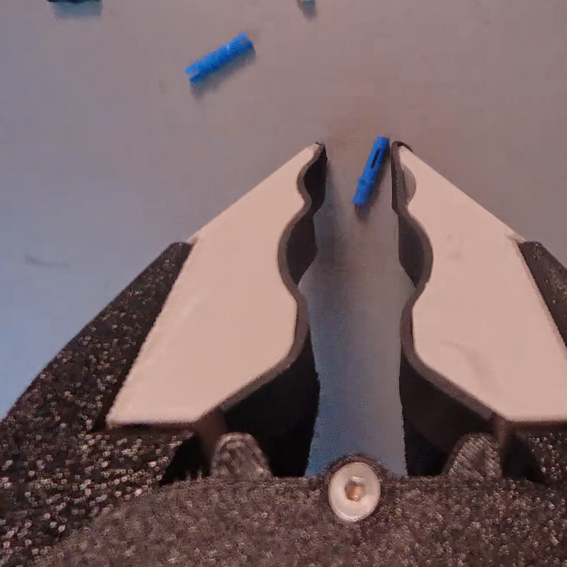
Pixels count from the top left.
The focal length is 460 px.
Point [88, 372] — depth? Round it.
around 3 inches
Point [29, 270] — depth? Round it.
around 7 inches
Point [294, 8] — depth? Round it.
around 6 inches
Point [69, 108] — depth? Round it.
around 6 inches
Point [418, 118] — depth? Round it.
around 6 inches
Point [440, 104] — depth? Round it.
around 5 inches
